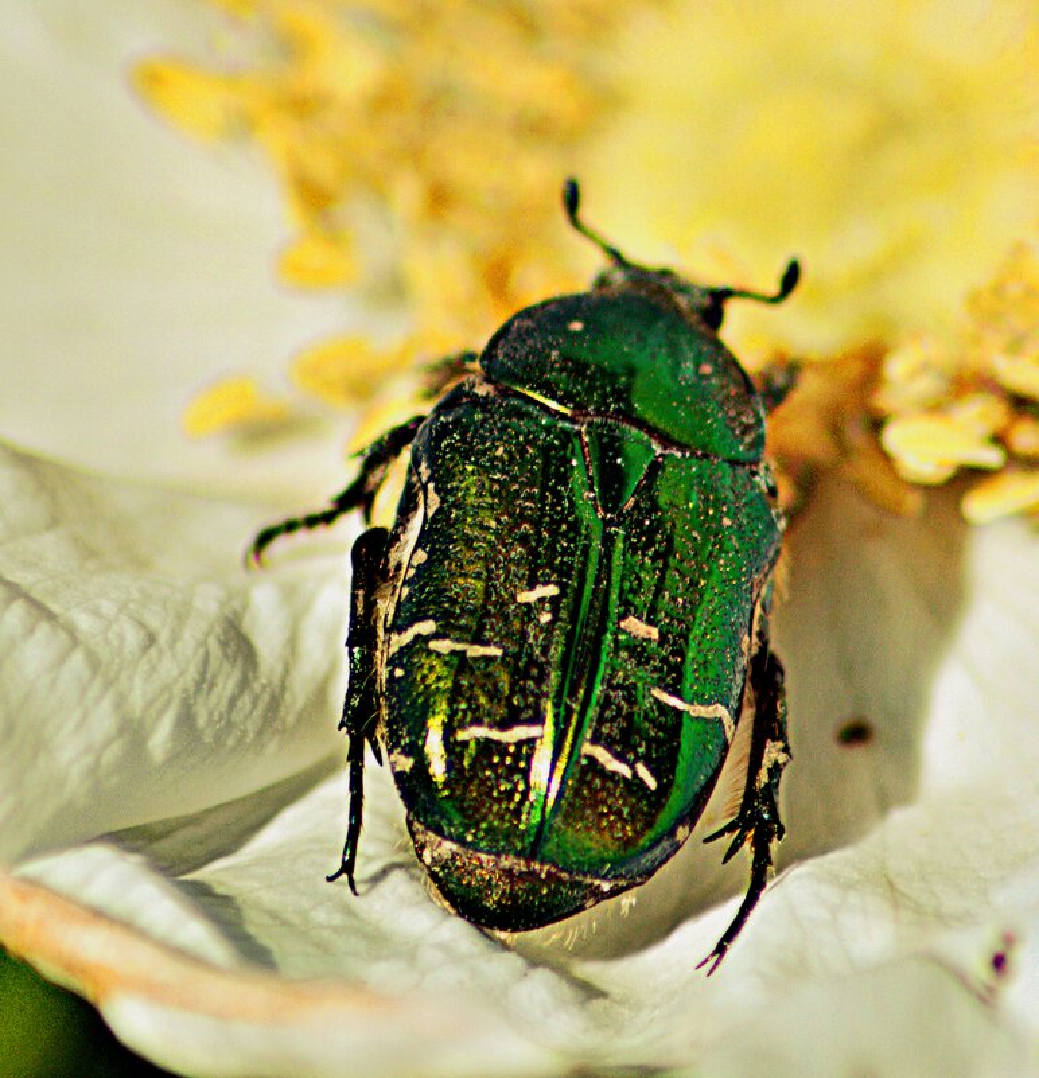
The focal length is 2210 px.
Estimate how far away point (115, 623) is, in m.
0.06
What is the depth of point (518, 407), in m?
0.06
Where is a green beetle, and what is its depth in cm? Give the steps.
Location: (571, 606)
Edges: (522, 929), (576, 186)
Apparent size = sqrt((576 - 522)^2 + (929 - 186)^2) = 745 px
Actual size ≈ 2.0 cm
Depth = focal length * actual size / apparent size = 2210 * 2.0 / 745 = 5.9 cm
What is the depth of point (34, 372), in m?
0.08
